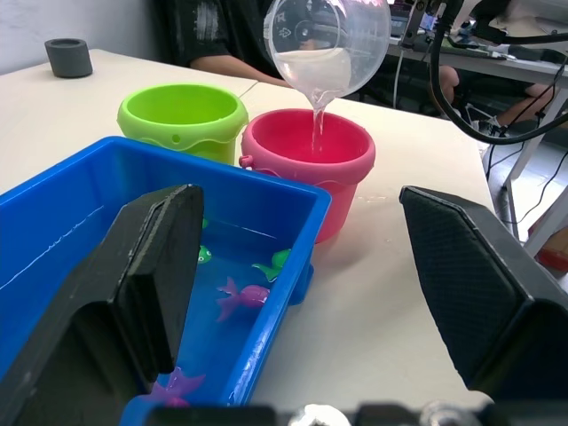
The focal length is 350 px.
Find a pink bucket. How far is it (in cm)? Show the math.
Pixel: (277, 138)
Endpoints: (267, 112), (352, 198)
Size in pixels = √((352 − 267)² + (198 − 112)²) = 121 px
Real size ≈ 11.8 cm
Depth = focal length × real size / size in pixels = 350 × 11.8 / 121 = 34.1 cm
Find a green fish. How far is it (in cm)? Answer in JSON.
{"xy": [277, 256], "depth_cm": 28.0}
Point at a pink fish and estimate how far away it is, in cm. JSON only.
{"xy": [253, 296], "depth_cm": 25.3}
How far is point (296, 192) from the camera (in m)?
0.261
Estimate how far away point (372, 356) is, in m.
0.236
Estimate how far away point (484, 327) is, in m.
0.061
